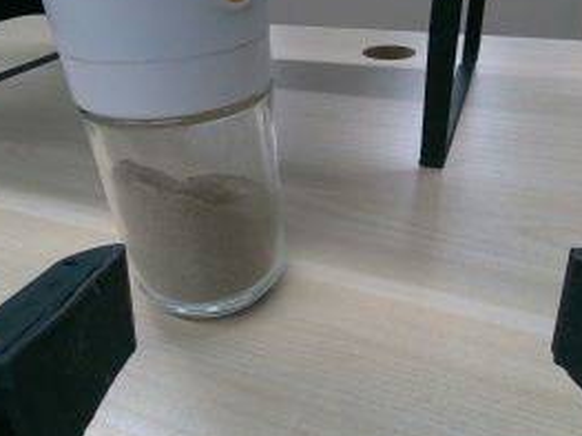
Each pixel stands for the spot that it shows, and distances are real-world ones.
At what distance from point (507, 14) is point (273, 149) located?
1357 mm

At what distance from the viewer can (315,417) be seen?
0.180m

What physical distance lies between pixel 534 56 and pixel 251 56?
49.3 centimetres

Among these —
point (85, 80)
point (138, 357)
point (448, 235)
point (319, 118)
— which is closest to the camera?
point (85, 80)

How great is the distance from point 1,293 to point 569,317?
25.5 cm

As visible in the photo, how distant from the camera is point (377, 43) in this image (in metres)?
0.621

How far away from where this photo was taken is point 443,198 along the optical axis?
1.009ft

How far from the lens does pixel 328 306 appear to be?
23.0 centimetres

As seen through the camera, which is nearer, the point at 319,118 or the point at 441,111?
the point at 441,111

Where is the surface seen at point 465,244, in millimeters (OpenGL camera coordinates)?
(97, -15, -266)

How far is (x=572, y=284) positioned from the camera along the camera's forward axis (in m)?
0.088

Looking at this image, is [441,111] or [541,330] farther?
[441,111]

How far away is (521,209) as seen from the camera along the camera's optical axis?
0.961 feet

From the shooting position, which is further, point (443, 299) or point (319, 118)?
point (319, 118)

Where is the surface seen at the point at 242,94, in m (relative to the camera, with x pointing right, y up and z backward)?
(-0.017, 0.044, -0.175)

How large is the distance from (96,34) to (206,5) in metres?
0.036

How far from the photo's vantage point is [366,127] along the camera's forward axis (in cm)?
40.4

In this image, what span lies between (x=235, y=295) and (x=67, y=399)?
0.148 meters

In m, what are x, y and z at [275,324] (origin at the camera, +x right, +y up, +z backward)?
(-0.007, -0.049, -0.221)

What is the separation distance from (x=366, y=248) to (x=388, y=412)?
4.08 inches

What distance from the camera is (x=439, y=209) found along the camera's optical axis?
0.972 feet

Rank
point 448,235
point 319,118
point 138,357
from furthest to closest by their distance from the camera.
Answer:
point 319,118, point 448,235, point 138,357

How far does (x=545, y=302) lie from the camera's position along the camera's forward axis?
227 mm
